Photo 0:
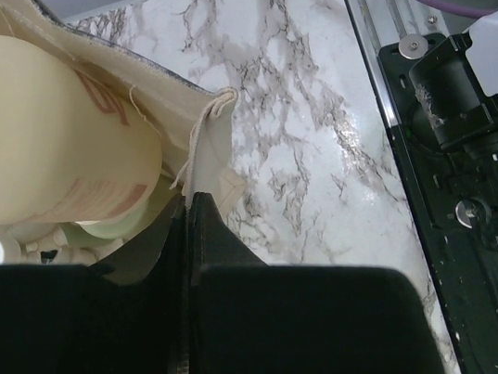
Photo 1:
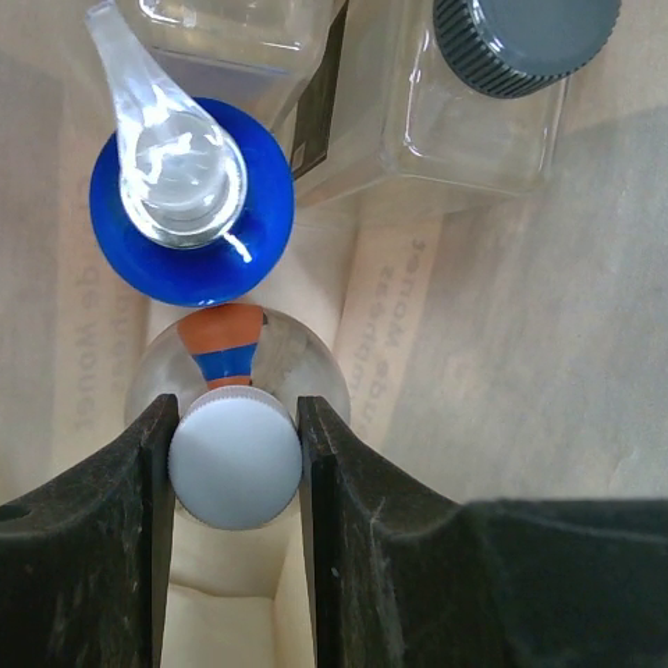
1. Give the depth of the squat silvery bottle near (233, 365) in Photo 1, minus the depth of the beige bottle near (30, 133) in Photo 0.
39 mm.
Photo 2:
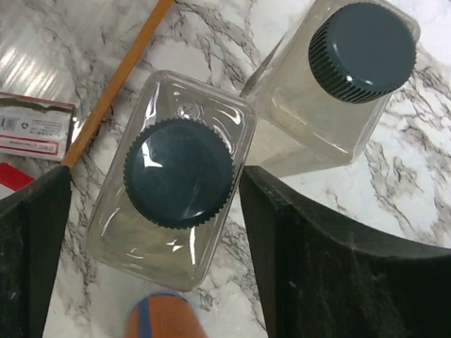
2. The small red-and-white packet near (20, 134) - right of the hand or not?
No.
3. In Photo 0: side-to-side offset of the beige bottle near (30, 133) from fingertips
55 mm left.
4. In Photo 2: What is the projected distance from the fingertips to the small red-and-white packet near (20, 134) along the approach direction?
About 88 mm.
